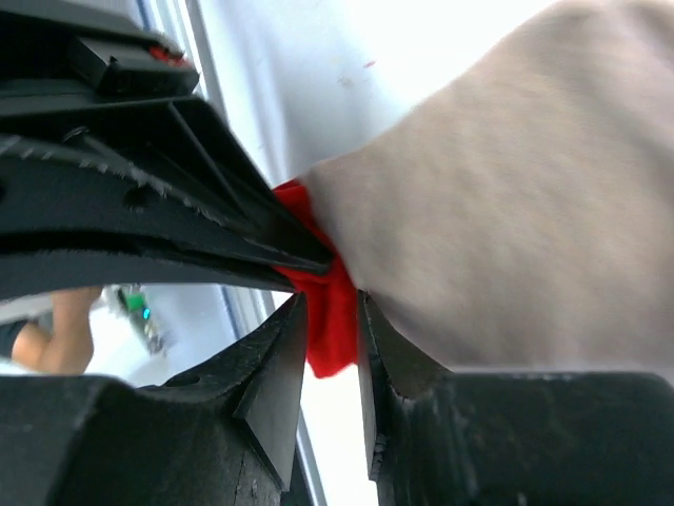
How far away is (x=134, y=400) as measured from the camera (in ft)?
0.13

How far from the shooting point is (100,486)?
0.04m

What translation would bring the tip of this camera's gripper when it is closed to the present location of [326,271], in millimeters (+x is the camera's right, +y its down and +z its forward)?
(-2, -10, 14)

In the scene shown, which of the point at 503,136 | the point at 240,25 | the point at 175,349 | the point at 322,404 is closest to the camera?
the point at 503,136

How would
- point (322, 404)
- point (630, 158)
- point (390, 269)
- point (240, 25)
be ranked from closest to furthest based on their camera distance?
point (630, 158), point (390, 269), point (240, 25), point (322, 404)

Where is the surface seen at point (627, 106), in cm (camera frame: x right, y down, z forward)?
(5.7, -2.9, 8.2)

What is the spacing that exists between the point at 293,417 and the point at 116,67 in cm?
10.6

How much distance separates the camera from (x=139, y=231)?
11.1 centimetres

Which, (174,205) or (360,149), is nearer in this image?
(174,205)

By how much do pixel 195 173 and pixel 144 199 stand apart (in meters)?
0.03

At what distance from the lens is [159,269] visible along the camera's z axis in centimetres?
12.5

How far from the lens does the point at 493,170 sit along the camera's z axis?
0.365ft

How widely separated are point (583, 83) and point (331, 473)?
0.924ft

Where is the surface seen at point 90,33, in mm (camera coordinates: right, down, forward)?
(-67, -57, 108)

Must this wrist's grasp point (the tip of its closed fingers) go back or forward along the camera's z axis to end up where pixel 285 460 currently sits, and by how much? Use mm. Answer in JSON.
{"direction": "back", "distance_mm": 43}

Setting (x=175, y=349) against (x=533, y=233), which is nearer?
(x=533, y=233)

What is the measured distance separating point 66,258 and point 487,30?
120 millimetres

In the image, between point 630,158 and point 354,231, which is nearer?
point 630,158

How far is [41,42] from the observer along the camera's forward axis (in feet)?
0.33

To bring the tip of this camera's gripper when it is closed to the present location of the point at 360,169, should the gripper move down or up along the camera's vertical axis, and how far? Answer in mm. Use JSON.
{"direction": "up", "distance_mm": 49}

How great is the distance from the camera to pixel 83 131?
0.10 metres

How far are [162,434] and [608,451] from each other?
0.04 metres

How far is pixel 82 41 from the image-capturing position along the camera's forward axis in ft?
0.34

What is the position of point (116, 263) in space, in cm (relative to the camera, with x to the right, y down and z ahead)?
(-6.4, 0.3, 11.5)

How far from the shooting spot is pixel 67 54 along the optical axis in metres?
0.11

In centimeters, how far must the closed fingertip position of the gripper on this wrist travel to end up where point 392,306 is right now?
2.3

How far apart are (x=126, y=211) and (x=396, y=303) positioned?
0.09 meters
